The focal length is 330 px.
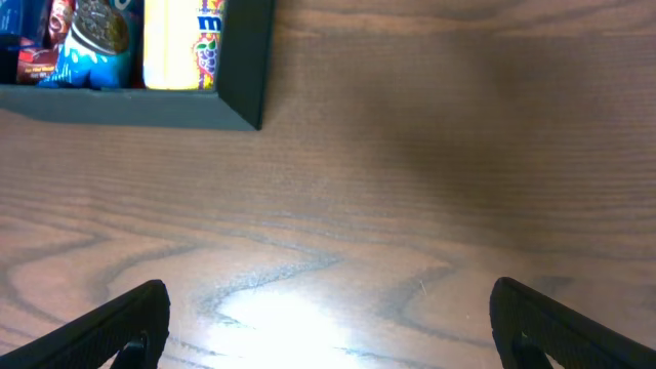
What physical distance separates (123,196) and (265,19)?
0.189 meters

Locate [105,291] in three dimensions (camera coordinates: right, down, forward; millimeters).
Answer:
(-178, 88, 268)

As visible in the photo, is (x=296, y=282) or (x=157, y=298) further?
(x=296, y=282)

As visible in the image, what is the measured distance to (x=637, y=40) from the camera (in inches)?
9.66

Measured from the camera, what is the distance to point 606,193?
23.2 cm

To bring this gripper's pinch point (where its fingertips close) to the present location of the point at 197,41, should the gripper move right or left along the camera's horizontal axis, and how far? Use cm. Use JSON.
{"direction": "left", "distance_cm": 7.5}

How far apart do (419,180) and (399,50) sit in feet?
0.351

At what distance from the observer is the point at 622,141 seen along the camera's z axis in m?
0.236

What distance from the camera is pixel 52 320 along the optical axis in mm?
270

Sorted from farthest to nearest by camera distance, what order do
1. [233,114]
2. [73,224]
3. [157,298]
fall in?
[73,224] → [233,114] → [157,298]

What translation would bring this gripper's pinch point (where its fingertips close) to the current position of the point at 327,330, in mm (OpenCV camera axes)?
(2, 73, 147)

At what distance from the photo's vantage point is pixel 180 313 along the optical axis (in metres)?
0.257

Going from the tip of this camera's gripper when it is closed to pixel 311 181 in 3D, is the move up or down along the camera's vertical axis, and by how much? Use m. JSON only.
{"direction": "up", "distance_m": 0.036}

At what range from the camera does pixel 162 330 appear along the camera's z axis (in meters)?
0.094

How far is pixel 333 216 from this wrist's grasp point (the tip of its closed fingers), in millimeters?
159

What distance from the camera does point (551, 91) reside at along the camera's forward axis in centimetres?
24.8

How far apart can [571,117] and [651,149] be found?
0.182 ft

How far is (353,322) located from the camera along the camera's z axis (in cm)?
24.1

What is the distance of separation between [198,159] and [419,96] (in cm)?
18.5

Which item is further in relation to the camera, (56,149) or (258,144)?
(56,149)

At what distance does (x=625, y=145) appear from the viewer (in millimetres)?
236

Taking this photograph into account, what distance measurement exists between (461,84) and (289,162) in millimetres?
147

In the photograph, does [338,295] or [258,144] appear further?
[258,144]

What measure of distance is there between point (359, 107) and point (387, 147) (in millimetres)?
40

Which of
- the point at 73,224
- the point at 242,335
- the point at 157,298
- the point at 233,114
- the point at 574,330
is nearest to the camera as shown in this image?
the point at 574,330

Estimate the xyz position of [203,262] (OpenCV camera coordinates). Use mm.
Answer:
(-95, 63, 261)

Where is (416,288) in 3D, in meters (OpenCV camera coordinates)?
(0.066, 0.076, 0.239)
